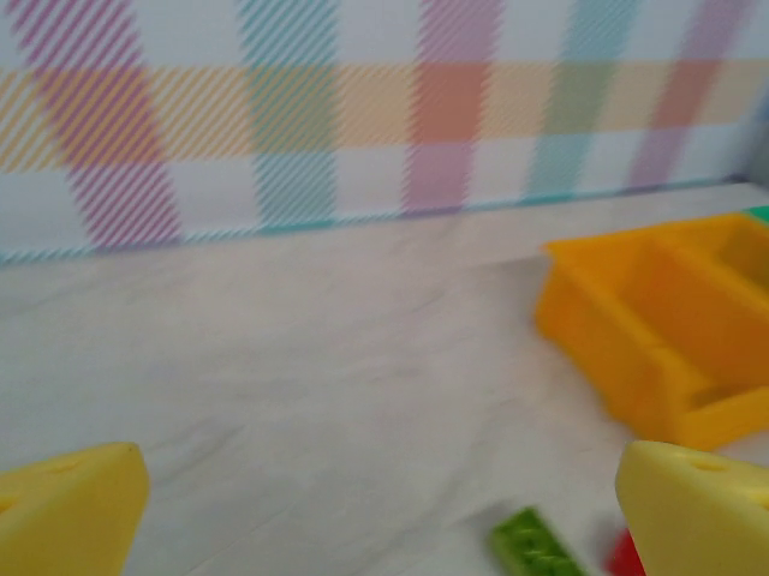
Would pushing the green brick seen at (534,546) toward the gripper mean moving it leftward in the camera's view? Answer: yes
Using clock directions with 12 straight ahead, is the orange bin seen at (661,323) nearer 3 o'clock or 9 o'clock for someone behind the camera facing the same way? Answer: 3 o'clock
